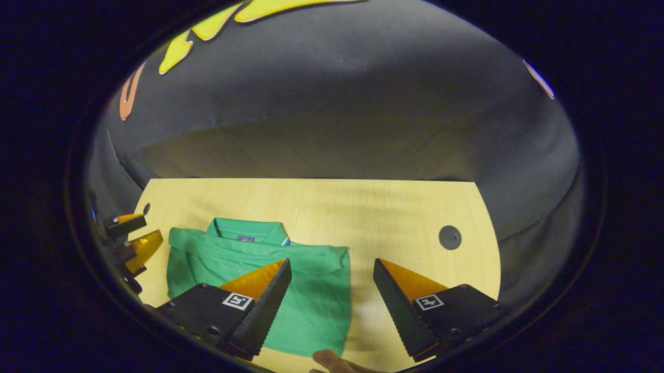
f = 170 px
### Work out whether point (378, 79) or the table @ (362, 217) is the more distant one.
The table @ (362, 217).

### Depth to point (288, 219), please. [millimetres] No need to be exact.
285 millimetres.

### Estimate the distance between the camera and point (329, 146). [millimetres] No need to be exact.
248 millimetres.

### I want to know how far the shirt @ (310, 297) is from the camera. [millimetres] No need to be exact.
192 millimetres.

